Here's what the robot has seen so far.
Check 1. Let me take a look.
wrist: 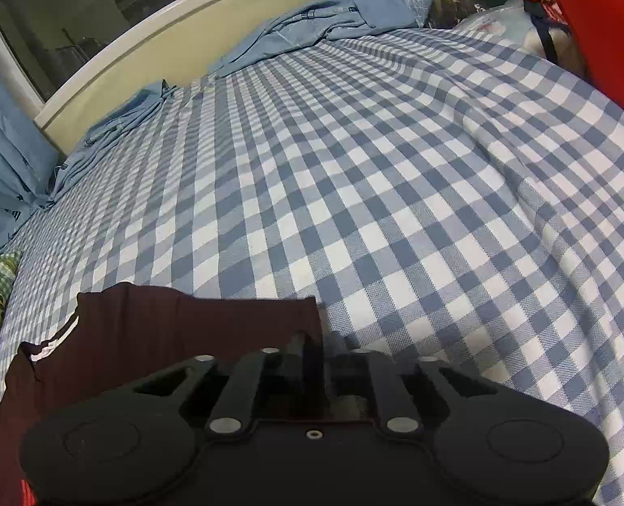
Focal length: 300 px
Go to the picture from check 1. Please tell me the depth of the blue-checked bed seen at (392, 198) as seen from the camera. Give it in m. 0.241 m
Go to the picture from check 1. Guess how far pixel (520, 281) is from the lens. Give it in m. 0.163 m
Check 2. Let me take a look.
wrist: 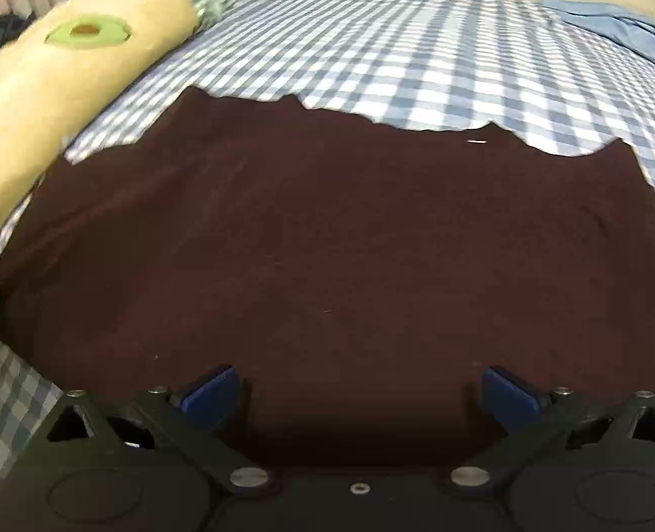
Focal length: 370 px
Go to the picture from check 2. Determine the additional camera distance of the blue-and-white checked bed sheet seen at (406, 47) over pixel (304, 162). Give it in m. 0.171 m
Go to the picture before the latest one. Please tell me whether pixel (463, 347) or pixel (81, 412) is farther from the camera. pixel (463, 347)
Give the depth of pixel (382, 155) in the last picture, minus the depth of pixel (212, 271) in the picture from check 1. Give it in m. 0.056 m
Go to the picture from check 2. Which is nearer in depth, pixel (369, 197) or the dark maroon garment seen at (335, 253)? the dark maroon garment seen at (335, 253)
